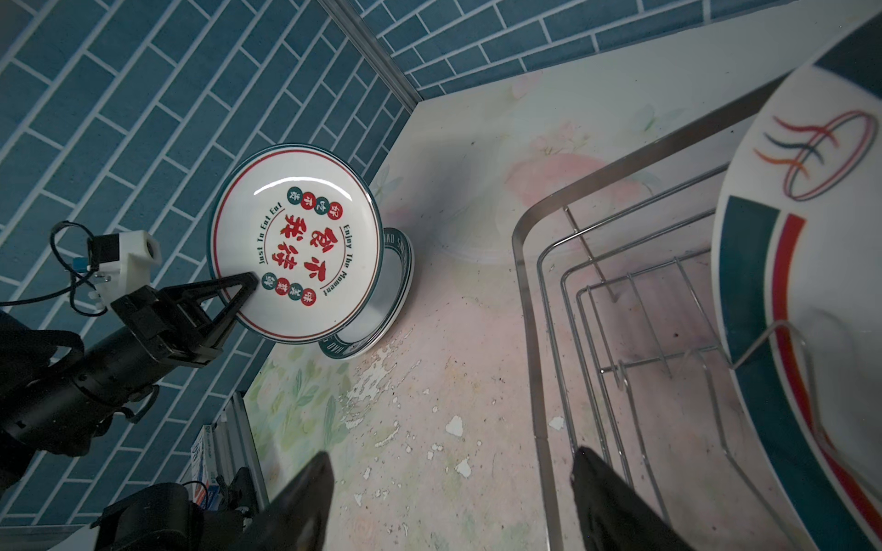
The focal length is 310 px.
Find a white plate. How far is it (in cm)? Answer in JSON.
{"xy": [359, 335], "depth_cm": 43.8}
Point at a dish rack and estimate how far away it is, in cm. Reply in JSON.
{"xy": [604, 370], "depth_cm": 24.2}
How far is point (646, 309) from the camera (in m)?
0.242
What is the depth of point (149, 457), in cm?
59.3
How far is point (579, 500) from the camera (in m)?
0.076
